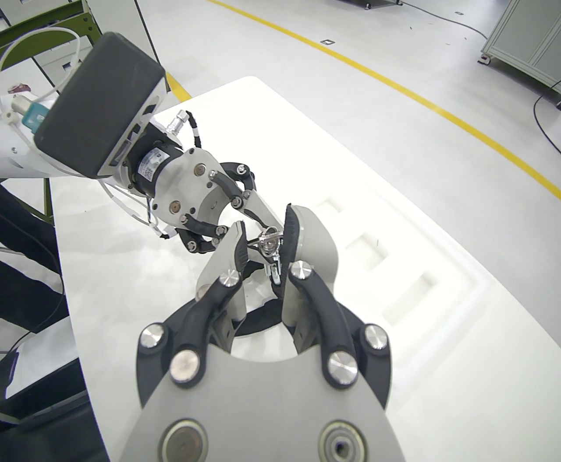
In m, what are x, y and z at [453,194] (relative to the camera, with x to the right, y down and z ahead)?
(1.018, -0.170, 1.123)

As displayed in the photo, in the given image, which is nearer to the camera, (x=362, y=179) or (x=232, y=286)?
(x=232, y=286)

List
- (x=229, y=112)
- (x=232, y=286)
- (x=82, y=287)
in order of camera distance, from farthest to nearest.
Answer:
1. (x=229, y=112)
2. (x=82, y=287)
3. (x=232, y=286)

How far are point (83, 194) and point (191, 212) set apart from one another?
0.400m

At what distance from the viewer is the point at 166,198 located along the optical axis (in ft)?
0.666

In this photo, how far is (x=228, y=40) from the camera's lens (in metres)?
2.127

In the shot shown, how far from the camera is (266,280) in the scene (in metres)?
0.331

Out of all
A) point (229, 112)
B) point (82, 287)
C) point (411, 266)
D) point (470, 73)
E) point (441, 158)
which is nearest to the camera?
point (411, 266)

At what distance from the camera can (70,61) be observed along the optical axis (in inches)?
44.72

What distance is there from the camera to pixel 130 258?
1.187 feet

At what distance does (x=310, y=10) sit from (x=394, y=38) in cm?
122.2

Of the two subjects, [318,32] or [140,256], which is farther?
[318,32]

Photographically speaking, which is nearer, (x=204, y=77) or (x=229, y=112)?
(x=229, y=112)

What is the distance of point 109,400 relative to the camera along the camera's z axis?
0.874 feet

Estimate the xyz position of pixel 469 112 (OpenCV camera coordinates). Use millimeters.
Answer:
(1512, -866, 1475)

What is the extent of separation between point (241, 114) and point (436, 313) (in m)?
0.551

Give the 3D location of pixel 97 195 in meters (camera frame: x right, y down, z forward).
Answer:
(-0.368, -0.062, 0.430)

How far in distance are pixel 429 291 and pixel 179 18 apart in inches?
153.01

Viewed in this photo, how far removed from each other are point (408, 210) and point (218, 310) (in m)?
0.357

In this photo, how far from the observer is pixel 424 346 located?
24.7cm

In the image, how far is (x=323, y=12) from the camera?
2507 mm

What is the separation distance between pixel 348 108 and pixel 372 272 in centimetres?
159.5

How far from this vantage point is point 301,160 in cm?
43.0
